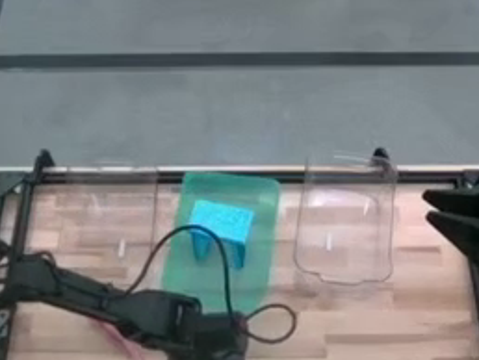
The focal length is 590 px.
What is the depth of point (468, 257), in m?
0.63
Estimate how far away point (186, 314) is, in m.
0.84
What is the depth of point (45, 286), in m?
0.70
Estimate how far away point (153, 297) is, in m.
0.80
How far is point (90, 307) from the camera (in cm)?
73.3
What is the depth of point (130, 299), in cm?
77.9
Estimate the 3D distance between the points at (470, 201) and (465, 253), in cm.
7.0
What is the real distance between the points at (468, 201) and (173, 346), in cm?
41.4
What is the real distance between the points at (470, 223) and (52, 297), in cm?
47.6
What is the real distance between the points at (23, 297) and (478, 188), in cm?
53.5
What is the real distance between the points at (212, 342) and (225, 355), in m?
0.08
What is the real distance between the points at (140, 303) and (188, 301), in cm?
8.4
